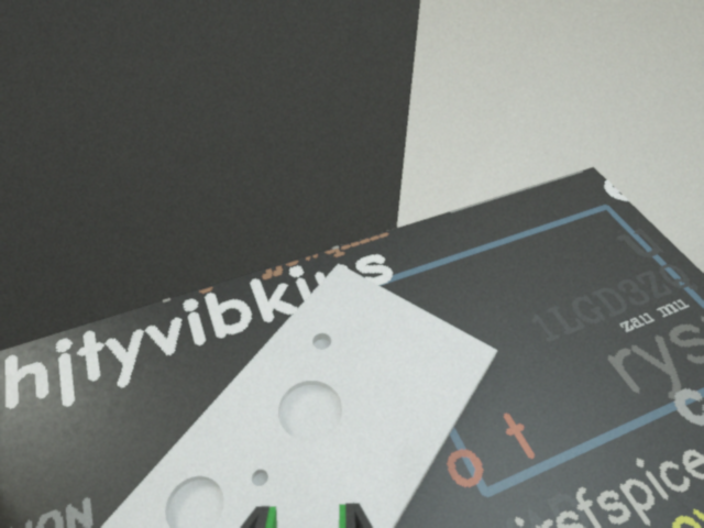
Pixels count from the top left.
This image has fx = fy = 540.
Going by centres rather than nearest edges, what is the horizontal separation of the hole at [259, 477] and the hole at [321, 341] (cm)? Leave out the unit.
7
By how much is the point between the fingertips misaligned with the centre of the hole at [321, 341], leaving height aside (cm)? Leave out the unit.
10
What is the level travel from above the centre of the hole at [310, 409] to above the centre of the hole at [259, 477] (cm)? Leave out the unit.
4
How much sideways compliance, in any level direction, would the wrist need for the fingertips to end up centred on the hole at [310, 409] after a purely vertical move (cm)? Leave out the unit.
7
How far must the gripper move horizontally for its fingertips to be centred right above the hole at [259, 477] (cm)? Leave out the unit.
5
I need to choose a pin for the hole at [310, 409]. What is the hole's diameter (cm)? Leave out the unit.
3
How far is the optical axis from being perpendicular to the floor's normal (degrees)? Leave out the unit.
51
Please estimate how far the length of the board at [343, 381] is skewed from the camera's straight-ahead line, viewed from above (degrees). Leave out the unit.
34
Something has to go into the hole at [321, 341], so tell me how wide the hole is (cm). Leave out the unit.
1
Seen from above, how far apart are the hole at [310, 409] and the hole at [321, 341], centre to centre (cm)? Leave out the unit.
4
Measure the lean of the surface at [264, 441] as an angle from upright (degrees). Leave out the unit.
90
